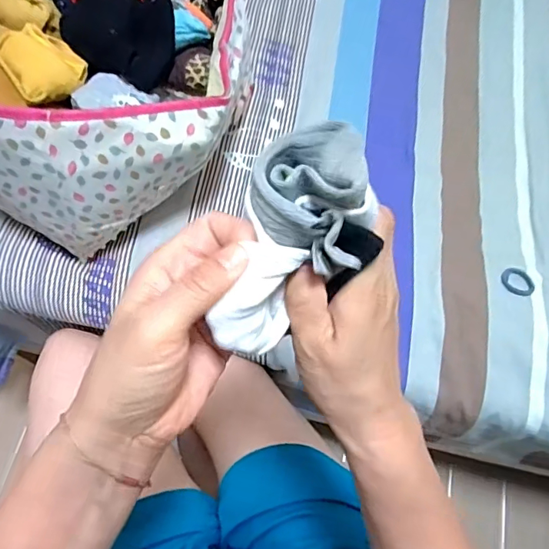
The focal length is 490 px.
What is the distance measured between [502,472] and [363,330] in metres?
1.008

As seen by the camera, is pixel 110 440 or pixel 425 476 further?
pixel 425 476

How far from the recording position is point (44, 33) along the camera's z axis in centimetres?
57.5

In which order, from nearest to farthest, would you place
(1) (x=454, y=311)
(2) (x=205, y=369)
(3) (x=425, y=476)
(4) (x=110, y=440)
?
(4) (x=110, y=440), (2) (x=205, y=369), (3) (x=425, y=476), (1) (x=454, y=311)

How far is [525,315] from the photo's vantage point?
611 mm

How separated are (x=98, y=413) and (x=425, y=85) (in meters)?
0.751

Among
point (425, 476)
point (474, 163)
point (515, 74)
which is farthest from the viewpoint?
point (515, 74)

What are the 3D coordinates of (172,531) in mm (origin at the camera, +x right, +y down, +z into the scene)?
(-103, 260, 494)

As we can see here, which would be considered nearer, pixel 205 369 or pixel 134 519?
pixel 205 369

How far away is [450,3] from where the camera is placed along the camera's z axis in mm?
853

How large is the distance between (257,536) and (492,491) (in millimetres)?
758

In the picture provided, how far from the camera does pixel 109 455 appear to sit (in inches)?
8.57

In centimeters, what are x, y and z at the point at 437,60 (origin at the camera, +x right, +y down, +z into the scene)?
(26.8, -35.3, 80.5)

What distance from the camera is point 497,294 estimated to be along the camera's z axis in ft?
2.028

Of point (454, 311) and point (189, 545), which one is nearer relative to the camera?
point (189, 545)

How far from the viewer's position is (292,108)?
2.448ft

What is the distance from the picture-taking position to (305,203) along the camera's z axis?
0.772ft

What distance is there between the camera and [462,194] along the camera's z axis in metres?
0.693

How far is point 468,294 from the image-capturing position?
621mm

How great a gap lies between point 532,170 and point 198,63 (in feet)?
1.651

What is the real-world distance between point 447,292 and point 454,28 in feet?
1.634

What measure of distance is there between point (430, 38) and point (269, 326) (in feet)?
2.494

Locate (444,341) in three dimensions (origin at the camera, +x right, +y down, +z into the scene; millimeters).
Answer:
(209, 83, 601)
